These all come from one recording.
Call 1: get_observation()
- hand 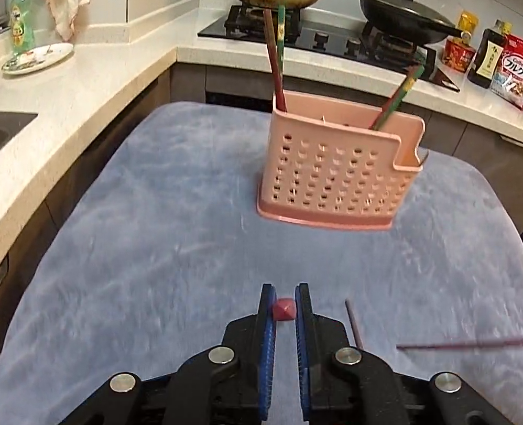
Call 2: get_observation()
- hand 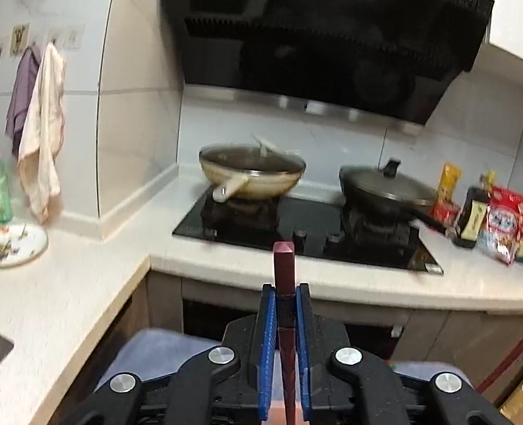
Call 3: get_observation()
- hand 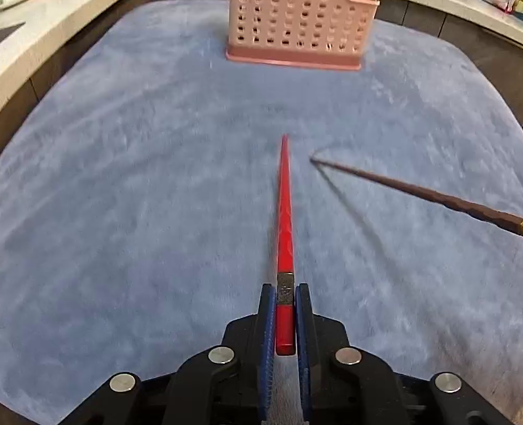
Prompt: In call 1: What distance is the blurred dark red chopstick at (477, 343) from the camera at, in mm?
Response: 299

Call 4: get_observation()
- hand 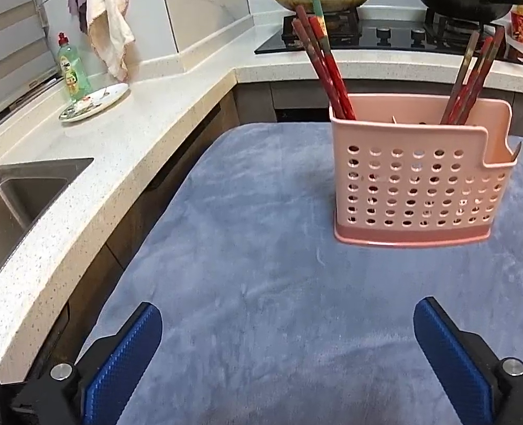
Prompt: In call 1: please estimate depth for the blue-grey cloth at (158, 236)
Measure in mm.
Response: 360

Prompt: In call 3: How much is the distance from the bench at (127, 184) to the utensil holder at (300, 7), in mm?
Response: 275

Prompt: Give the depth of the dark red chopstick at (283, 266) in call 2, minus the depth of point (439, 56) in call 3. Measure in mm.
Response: -363

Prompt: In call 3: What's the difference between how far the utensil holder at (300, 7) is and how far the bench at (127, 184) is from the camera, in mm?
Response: 62

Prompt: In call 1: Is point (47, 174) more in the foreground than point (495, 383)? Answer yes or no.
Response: no

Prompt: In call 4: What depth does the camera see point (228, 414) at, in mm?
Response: 227

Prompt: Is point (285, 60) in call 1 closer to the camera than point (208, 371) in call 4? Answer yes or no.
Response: no

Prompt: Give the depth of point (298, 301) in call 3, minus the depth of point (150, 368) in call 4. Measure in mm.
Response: -155

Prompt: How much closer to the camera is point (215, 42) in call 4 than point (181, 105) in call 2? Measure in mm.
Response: 308

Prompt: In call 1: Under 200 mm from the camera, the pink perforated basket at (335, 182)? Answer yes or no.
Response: no

